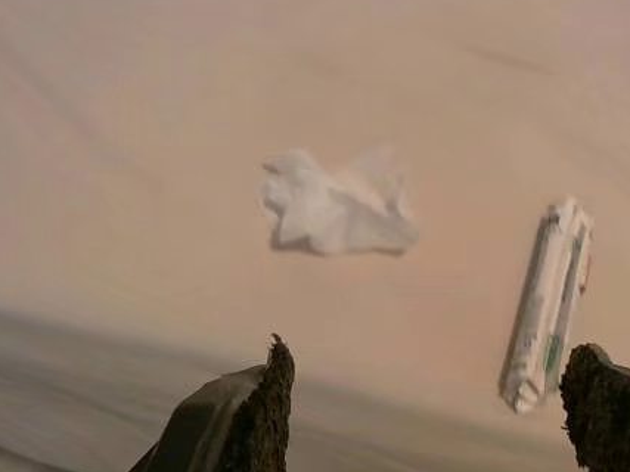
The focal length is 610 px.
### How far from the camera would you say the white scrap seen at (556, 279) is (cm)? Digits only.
33.9

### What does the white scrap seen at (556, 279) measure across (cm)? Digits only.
2.7

